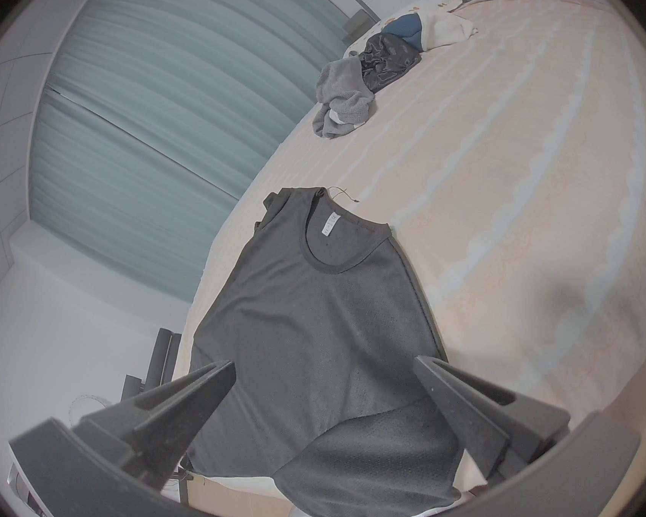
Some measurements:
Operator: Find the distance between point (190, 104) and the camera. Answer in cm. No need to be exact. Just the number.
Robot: 98
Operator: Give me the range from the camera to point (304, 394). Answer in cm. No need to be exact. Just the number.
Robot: 17
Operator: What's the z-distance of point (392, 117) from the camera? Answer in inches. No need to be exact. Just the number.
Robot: 11
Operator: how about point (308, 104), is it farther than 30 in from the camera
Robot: yes
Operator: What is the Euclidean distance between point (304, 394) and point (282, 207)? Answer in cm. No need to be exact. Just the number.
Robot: 34
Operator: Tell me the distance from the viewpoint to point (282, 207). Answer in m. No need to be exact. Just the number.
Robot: 0.40
